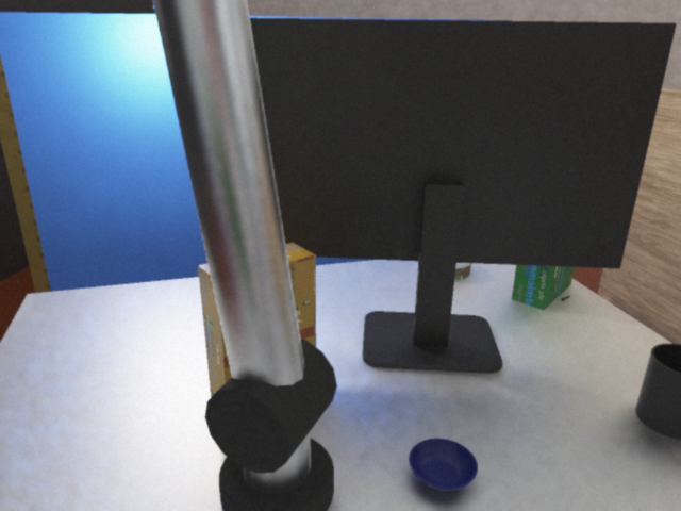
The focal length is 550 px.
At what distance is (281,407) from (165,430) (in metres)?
0.279

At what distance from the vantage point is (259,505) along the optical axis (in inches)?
22.15

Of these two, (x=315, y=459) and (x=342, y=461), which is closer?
(x=315, y=459)

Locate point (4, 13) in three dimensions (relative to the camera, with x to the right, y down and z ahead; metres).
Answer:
(-0.646, -0.466, 1.055)

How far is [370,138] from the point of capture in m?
0.794

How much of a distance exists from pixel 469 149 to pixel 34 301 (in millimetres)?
839

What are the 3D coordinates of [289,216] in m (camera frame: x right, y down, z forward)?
(-0.078, -0.060, 0.849)

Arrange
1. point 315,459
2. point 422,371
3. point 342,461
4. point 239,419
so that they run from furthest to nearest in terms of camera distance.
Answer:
1. point 422,371
2. point 342,461
3. point 315,459
4. point 239,419

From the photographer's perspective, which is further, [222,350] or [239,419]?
[222,350]

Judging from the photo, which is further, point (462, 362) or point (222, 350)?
point (462, 362)

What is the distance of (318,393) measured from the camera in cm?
56.3

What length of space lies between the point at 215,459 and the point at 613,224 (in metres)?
0.650

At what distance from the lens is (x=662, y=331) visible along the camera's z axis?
1278 millimetres

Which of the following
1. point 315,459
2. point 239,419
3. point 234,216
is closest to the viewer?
point 234,216

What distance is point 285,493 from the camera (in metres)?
0.577

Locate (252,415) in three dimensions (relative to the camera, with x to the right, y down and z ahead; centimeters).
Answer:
(-8.3, 15.1, 51.8)

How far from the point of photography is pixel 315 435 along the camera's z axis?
709 mm

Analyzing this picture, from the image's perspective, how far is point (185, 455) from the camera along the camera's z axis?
2.213 feet

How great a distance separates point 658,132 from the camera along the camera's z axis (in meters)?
1.238

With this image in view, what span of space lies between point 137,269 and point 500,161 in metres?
0.903

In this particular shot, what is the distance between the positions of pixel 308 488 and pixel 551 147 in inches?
22.00

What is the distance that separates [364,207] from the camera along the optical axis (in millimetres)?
835

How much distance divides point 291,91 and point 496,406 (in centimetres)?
52.9
